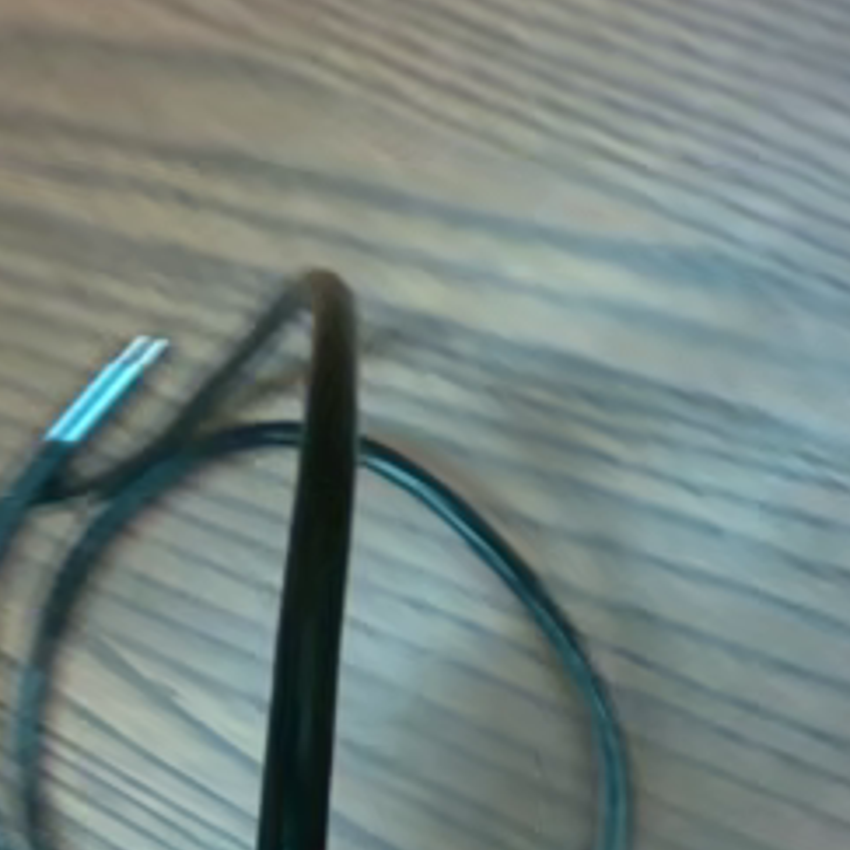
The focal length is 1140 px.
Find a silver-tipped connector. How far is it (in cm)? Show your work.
Location: (106, 393)
Edges: (58, 440), (157, 341)
Apparent size = sqrt((157 - 58)^2 + (440 - 341)^2) = 140 px
Actual size ≈ 2.9 cm
Depth = focal length * actual size / apparent size = 1140 * 2.9 / 140 = 23.6 cm
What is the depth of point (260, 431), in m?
0.228
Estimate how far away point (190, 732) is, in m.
0.233
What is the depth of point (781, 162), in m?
0.205
